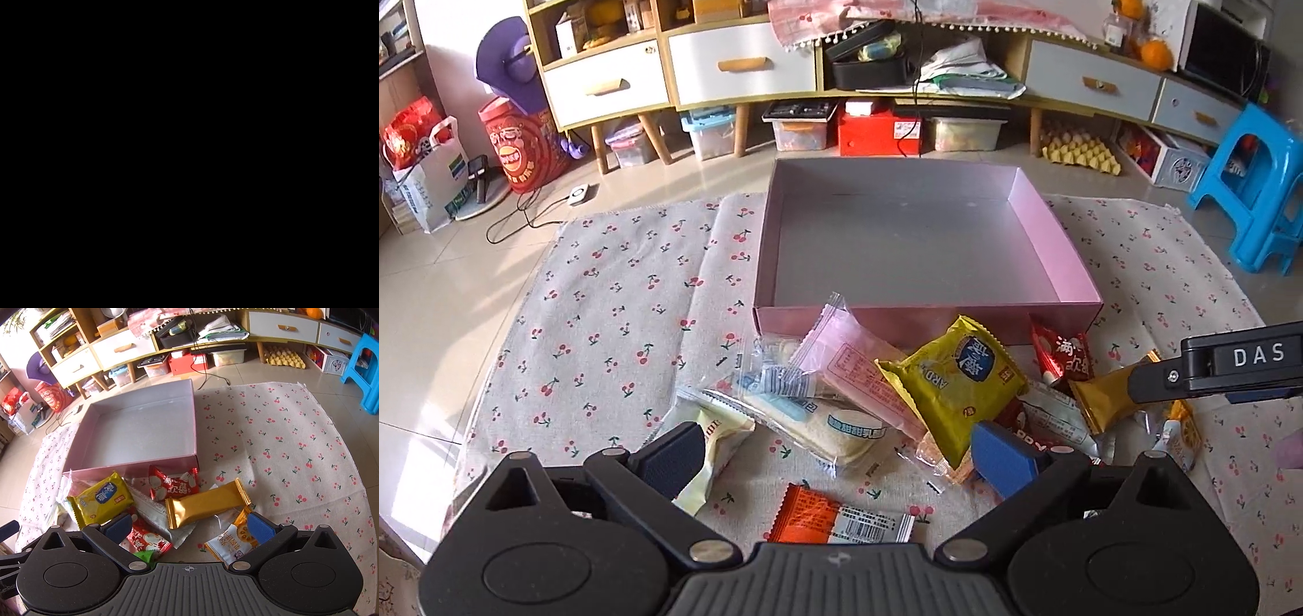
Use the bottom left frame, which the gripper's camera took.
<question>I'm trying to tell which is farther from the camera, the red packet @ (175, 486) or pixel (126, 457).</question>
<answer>pixel (126, 457)</answer>
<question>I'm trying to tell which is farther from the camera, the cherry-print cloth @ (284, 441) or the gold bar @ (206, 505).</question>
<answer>the cherry-print cloth</answer>
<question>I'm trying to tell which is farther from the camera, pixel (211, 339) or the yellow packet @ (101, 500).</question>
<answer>pixel (211, 339)</answer>
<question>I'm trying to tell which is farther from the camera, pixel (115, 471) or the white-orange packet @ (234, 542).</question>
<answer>pixel (115, 471)</answer>
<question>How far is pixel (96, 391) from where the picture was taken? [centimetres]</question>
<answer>roughly 110.4cm</answer>
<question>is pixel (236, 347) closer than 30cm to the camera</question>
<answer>no</answer>
